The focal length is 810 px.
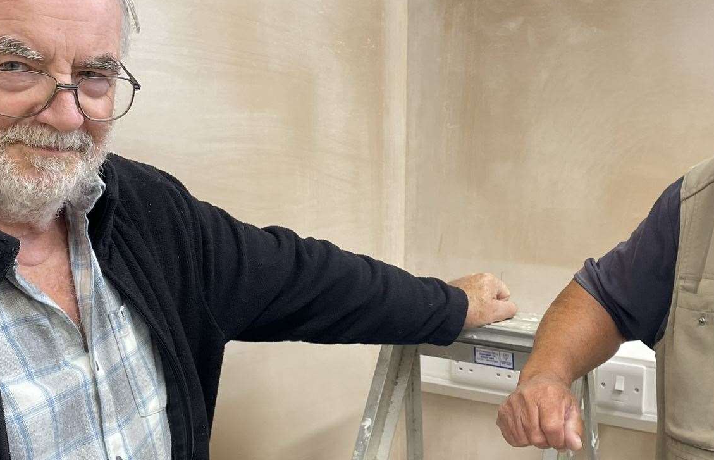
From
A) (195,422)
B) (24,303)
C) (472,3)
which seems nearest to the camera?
(24,303)

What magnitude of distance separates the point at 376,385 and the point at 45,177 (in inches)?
32.8

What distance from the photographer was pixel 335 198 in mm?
1881

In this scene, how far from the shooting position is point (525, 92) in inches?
75.1

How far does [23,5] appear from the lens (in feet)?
3.07

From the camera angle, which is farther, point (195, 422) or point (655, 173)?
point (655, 173)

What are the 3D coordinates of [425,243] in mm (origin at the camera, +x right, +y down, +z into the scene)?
(182, 36, 2127)

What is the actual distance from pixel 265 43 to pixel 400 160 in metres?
0.60

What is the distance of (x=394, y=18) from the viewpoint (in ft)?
6.59

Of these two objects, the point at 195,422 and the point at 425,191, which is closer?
the point at 195,422

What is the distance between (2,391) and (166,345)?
0.75 feet

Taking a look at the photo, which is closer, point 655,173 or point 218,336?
point 218,336

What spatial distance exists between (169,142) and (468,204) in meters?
0.86

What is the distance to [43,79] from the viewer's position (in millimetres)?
973

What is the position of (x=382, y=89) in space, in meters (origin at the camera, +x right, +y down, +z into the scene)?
(0.07, -0.35, 2.00)

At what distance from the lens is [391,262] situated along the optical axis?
2.13 metres

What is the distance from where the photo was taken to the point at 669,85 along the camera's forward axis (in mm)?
1711

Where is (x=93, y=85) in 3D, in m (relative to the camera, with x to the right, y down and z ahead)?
(-0.33, -0.18, 1.03)

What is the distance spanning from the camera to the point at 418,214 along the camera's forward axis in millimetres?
2124

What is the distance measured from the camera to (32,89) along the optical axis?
0.97 m

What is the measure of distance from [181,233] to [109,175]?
14cm

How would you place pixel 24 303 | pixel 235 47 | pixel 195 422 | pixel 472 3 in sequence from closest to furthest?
pixel 24 303
pixel 195 422
pixel 235 47
pixel 472 3

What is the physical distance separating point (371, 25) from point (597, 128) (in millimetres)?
589
